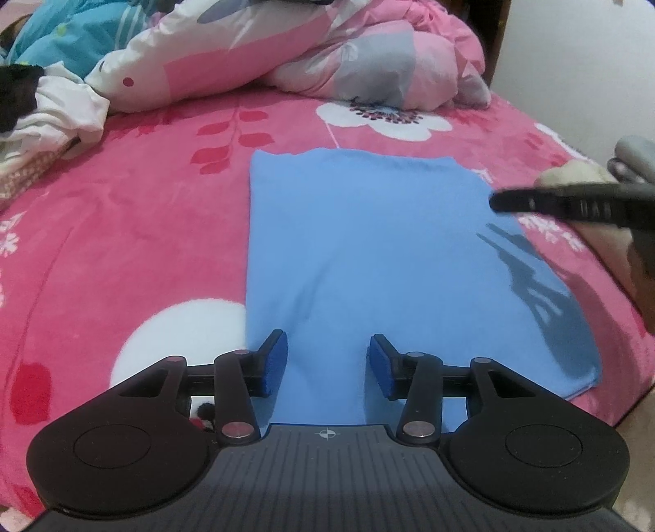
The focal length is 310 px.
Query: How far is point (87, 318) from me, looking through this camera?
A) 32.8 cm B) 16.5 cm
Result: B)
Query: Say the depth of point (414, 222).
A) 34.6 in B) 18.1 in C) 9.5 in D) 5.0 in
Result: C)
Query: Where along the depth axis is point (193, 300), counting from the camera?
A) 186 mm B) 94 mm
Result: A)
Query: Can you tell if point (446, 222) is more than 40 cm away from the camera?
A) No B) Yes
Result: A)
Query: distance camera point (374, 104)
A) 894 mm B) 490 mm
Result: B)
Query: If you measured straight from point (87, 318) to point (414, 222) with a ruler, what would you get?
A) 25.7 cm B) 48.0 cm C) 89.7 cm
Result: A)
